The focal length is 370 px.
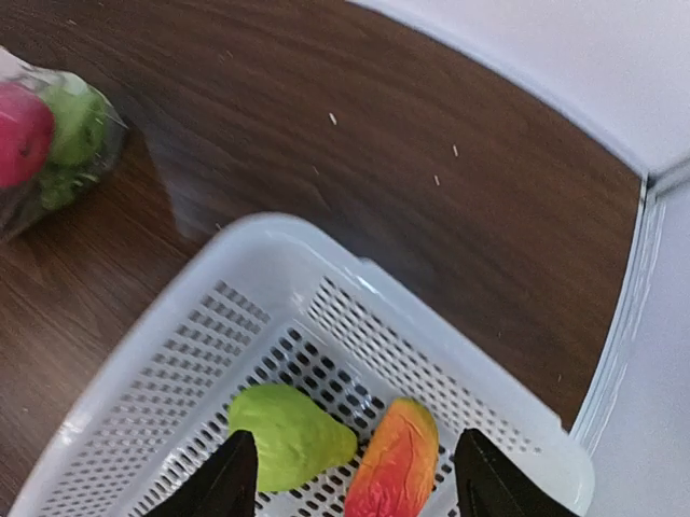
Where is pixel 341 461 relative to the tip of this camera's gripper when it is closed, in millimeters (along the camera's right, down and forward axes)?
(-8, 85, 130)

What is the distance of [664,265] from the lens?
293 mm

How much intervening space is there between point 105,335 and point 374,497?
0.24m

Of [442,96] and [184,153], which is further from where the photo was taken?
[442,96]

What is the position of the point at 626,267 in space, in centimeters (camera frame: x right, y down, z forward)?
(28.6, 1.2, 30.4)

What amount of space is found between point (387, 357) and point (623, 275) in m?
0.28

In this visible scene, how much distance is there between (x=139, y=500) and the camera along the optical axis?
217 mm

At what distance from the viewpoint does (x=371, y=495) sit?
0.19 meters

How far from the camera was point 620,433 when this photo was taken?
23.0 centimetres

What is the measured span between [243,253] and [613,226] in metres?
0.36

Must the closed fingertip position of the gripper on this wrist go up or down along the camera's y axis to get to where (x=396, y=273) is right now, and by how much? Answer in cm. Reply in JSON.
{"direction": "up", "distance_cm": 4.2}

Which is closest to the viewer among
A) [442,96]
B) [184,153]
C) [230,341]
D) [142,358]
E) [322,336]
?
[142,358]

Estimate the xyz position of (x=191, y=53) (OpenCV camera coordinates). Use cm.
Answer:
(-16.7, -21.4, 31.9)

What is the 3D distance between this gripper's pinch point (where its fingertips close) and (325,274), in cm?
10.3

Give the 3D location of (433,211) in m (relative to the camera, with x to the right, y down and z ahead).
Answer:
(0.069, -0.037, 0.297)

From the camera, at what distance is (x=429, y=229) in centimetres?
29.3

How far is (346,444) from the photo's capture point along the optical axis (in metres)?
0.22

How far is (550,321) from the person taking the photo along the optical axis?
0.933ft

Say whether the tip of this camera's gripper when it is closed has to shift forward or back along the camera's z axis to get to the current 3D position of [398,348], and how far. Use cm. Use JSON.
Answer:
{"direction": "forward", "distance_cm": 10.5}

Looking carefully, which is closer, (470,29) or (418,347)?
(418,347)

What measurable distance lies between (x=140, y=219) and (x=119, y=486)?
219 millimetres

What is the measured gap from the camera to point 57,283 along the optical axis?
0.26 m

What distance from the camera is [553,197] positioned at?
0.31m

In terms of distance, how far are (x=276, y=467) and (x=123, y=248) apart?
21.6 cm

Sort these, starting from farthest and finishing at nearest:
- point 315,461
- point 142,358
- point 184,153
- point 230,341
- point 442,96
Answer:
point 442,96 > point 184,153 > point 230,341 > point 315,461 > point 142,358

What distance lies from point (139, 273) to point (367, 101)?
0.25m

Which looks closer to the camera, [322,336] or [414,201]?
[322,336]
